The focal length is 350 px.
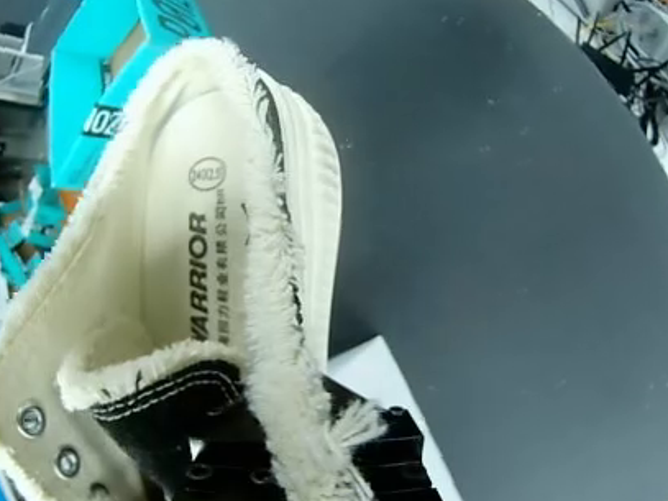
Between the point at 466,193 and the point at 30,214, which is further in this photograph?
the point at 30,214

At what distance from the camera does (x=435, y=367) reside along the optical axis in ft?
1.077

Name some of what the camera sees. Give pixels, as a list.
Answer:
- insole (204, 263)

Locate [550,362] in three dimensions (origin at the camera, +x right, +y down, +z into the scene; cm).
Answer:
(21.4, 10.6, 27.9)

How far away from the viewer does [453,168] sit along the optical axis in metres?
0.323

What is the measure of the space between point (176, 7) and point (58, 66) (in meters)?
0.335

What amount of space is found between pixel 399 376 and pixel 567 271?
0.656ft

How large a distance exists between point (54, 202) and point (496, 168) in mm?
1620

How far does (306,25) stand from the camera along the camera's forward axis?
0.390m

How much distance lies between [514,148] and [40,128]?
3.982 m

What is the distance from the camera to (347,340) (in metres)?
0.369

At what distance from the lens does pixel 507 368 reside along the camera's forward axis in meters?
0.298

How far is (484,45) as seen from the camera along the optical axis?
301 mm

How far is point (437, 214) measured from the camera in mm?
330

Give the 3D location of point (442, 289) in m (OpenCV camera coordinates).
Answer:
(0.107, 0.038, 0.328)

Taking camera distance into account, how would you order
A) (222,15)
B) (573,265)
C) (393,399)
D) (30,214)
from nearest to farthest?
(573,265)
(393,399)
(222,15)
(30,214)

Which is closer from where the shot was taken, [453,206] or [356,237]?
[453,206]

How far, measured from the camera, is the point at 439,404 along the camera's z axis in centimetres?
32.5
